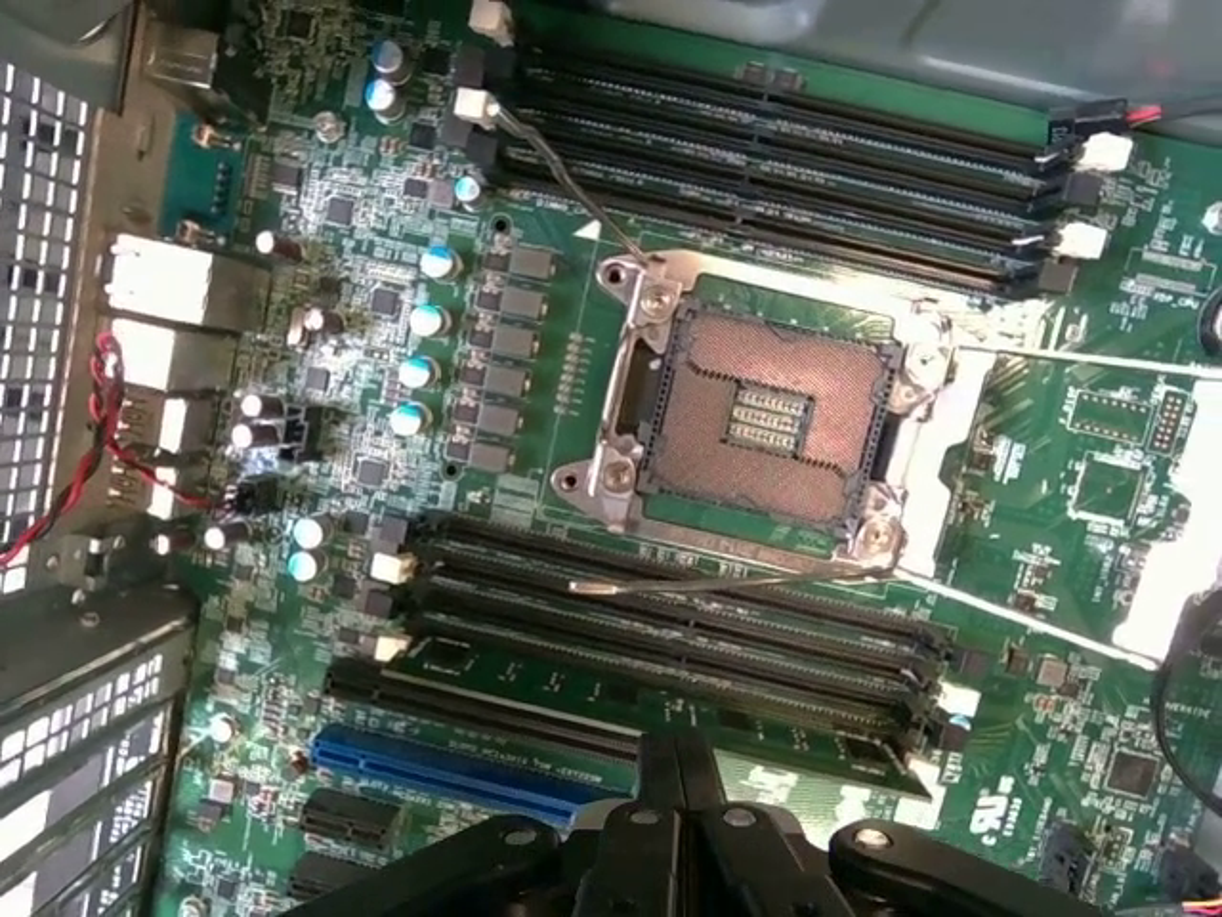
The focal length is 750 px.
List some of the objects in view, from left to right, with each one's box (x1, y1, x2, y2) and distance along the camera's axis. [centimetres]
red and black wire: [0, 332, 210, 569]; 18.3 cm
green computer motherboard: [157, 0, 1222, 917]; 19.8 cm
red and black wire: [1127, 96, 1222, 128]; 17.5 cm

